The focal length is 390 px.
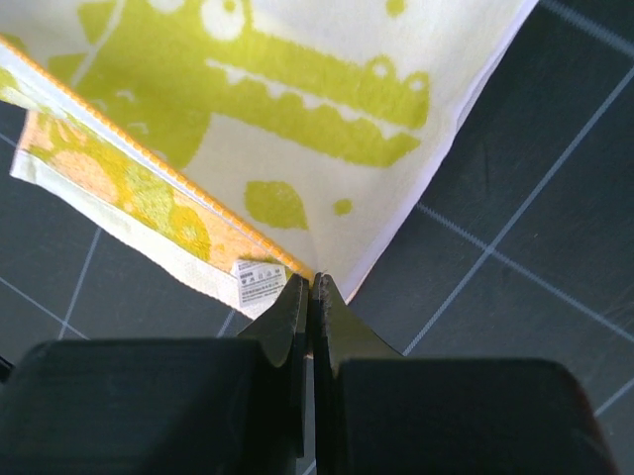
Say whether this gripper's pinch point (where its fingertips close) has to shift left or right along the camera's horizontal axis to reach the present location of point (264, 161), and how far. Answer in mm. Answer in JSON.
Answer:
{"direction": "left", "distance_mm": 26}

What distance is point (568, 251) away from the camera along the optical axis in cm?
20.0

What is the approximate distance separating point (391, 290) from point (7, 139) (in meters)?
0.279

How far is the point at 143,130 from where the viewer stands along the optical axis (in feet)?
0.685

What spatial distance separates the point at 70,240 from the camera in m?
0.276

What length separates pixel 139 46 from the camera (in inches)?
8.19

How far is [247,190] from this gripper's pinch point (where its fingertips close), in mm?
80

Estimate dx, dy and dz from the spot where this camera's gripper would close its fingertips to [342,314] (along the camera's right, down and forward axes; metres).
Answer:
(0.009, 0.002, -0.048)

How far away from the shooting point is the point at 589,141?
0.605 ft

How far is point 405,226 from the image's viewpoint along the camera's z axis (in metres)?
0.217

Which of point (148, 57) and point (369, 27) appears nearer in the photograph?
point (369, 27)

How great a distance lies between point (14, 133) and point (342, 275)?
246 mm

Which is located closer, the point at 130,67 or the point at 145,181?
the point at 130,67

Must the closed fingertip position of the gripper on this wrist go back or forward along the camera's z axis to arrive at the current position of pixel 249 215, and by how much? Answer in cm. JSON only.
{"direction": "forward", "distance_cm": 5.7}

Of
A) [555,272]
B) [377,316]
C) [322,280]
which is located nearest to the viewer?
[322,280]

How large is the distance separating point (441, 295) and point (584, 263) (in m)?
0.074

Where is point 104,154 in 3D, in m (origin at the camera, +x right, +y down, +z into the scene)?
(-0.137, -0.053, 0.246)

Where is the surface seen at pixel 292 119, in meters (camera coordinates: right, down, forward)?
(-0.014, -0.062, 0.203)

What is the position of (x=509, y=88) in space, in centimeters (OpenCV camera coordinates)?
(9.3, -7.2, 18.7)

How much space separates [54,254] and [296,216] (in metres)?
0.200

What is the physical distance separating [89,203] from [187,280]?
0.085 m

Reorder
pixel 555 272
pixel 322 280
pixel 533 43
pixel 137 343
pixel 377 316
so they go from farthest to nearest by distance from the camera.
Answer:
1. pixel 377 316
2. pixel 555 272
3. pixel 533 43
4. pixel 322 280
5. pixel 137 343

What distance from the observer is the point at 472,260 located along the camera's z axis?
21.3cm

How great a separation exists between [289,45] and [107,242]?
0.182 meters

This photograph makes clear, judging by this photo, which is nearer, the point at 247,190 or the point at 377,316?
the point at 247,190

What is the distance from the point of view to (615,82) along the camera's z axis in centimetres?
17.6

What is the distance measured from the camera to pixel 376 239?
0.204 meters
